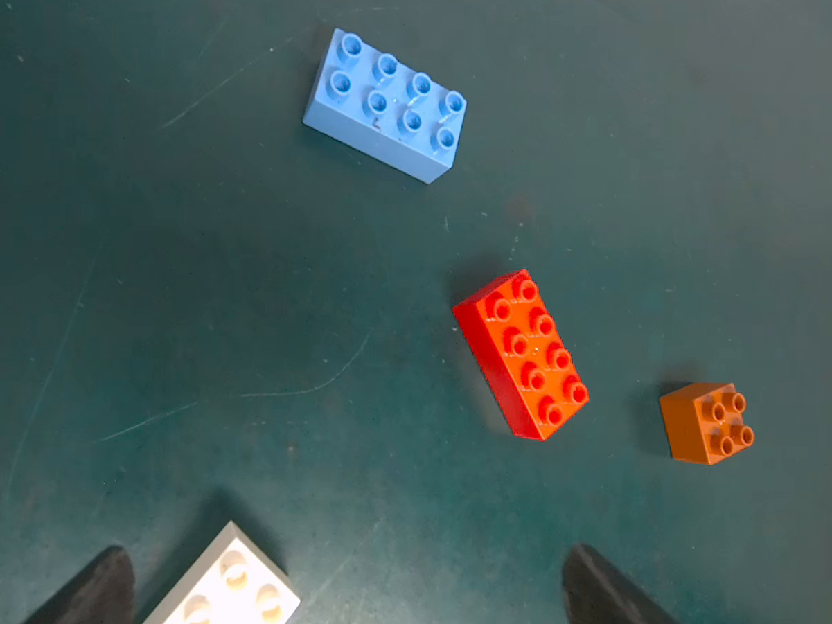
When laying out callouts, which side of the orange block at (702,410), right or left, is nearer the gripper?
left

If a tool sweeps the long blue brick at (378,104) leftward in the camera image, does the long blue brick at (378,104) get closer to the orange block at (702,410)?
no

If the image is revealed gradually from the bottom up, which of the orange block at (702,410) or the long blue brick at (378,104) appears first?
the orange block

